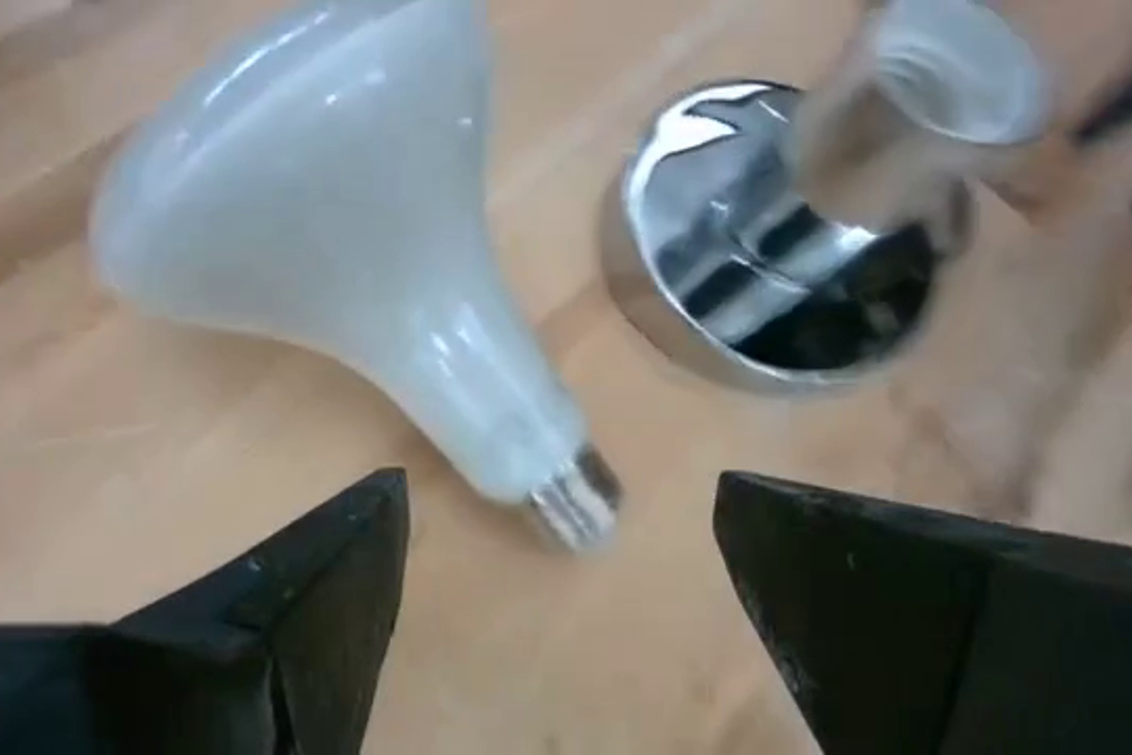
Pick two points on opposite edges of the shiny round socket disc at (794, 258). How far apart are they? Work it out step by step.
Physical span ≈ 10.3 cm
Edge pixels: (630, 166), (918, 329)
Span in the image = √((918 − 630)² + (329 − 166)²) = 331 px
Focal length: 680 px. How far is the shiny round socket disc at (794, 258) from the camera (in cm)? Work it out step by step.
Distance = focal length × physical span ÷ span in the image = 680 × 10.3 ÷ 331 = 21.2 cm
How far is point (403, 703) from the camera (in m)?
0.159
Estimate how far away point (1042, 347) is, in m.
0.224
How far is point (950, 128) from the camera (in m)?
0.144
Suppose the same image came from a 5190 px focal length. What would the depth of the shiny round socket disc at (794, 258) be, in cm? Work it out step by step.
Distance = focal length × physical span ÷ span in the image = 5190 × 10.3 ÷ 331 = 161.5 cm
